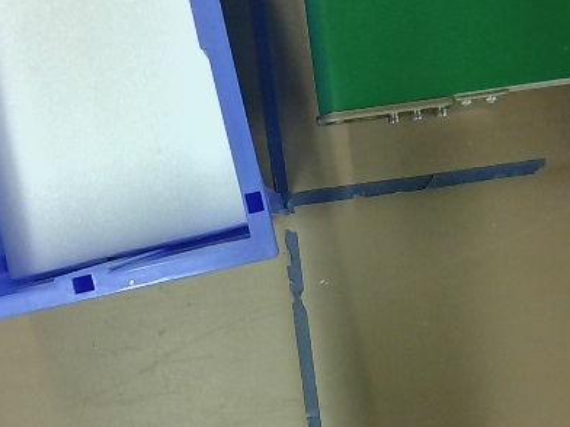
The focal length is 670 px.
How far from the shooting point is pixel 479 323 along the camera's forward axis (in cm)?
47.9

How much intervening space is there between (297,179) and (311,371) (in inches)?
5.54

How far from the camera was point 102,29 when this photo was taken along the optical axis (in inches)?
18.10

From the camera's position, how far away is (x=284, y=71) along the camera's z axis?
48.3 centimetres

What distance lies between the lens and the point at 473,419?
480 millimetres

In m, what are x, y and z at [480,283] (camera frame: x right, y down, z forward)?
(0.141, 0.051, 0.478)

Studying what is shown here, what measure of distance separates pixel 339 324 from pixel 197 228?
124 millimetres

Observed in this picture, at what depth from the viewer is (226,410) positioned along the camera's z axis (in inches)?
19.39

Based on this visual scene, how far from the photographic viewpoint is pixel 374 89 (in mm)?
406

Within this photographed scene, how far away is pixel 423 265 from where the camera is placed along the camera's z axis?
48.0 cm

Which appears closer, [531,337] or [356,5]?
[356,5]

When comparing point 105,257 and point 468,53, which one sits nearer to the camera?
point 468,53

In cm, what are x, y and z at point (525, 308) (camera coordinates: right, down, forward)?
(17.3, 6.9, 47.6)

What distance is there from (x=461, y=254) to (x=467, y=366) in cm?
8.2

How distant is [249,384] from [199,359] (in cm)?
4.1

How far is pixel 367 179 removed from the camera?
1.580 ft

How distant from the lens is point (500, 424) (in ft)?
1.57

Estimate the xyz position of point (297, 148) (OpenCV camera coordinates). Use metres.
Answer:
(0.009, -0.046, 0.484)

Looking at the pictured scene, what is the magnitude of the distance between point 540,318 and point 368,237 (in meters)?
0.14

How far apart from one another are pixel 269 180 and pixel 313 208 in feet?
0.12

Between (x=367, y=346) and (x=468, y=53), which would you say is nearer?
(x=468, y=53)
